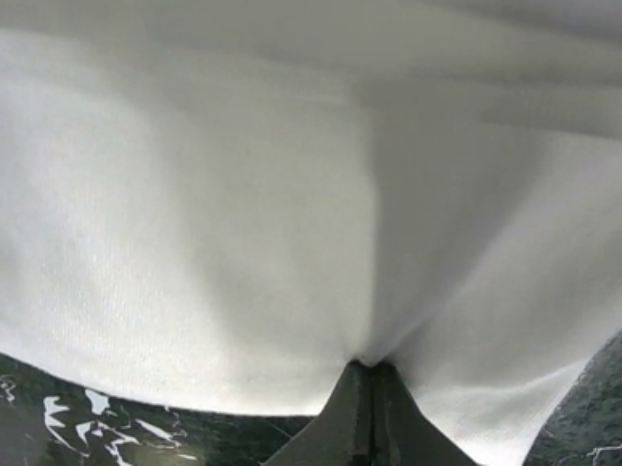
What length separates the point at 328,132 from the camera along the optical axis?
0.329 ft

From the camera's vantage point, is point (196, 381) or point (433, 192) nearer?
point (433, 192)

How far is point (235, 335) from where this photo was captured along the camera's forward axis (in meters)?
0.134

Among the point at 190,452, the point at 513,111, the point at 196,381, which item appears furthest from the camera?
the point at 190,452

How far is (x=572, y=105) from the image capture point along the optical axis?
0.288 ft

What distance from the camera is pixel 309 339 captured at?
13.1cm

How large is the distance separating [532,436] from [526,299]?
48mm

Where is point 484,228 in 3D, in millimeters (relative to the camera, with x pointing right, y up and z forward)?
(29, 1, 103)

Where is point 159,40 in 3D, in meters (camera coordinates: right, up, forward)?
(-0.022, 0.028, 0.097)

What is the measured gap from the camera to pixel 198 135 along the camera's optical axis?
10.6 centimetres

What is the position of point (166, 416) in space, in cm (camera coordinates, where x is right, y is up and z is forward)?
(-4.4, -5.6, 19.2)

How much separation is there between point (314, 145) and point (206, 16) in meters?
0.024

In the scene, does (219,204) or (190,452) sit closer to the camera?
(219,204)

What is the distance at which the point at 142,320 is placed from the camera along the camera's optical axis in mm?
137

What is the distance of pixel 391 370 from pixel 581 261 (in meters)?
0.050

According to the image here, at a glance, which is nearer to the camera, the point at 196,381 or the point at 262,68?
the point at 262,68

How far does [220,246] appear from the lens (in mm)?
119

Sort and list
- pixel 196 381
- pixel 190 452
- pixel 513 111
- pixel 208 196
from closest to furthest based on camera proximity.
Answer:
pixel 513 111 < pixel 208 196 < pixel 196 381 < pixel 190 452

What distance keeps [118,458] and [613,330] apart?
0.177 m

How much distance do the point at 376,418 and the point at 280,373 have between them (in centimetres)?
3.9

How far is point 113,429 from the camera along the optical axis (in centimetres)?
20.7

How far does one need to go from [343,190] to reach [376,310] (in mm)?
27

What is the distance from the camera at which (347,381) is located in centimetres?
12.8
